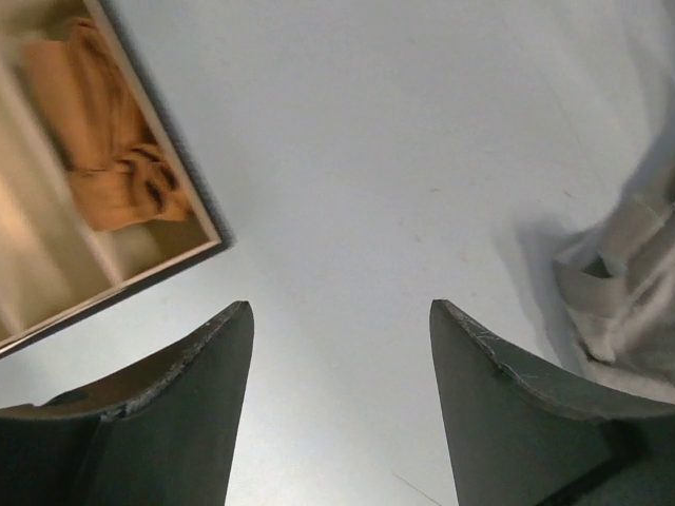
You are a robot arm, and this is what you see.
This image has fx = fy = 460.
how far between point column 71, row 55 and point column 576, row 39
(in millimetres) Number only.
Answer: 342
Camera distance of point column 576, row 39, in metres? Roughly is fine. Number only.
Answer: 0.34
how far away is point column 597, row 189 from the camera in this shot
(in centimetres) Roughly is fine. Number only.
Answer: 35
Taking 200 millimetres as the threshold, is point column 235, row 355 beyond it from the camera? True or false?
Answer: False
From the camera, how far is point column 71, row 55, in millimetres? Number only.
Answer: 237
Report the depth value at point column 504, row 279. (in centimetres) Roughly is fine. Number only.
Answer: 35
